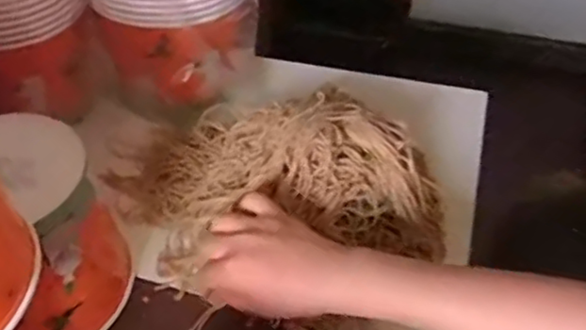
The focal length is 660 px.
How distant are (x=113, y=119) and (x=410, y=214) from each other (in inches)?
12.07

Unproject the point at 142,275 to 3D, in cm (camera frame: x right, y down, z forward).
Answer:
(-13.2, 9.7, 56.3)

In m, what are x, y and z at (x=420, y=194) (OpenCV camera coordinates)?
(0.103, 0.024, 0.567)

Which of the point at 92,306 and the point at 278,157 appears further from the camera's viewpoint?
the point at 278,157

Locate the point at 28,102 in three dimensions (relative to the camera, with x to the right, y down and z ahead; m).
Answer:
(-0.257, -0.061, 0.607)

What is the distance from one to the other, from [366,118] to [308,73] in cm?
20.2

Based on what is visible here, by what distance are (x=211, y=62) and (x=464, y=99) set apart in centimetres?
29.1

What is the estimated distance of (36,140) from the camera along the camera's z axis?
48.2 centimetres

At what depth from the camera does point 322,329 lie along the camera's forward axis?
525 millimetres

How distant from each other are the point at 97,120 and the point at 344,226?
274 mm

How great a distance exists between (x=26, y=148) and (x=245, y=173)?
198mm

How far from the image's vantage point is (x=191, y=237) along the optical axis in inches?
22.82

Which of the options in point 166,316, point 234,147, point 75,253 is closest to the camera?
point 75,253

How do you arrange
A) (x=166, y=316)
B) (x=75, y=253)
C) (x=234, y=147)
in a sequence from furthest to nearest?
(x=234, y=147)
(x=166, y=316)
(x=75, y=253)

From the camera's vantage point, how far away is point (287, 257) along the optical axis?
1.539ft

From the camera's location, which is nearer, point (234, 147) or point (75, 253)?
point (75, 253)

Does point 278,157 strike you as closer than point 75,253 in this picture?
No

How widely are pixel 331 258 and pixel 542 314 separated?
134 millimetres

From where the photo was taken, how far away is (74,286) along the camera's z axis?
0.481m

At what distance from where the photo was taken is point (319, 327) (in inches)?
20.70

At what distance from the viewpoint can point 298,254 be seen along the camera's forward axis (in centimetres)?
47.1

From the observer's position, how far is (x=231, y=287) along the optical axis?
1.544 feet

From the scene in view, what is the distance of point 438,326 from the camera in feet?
1.473
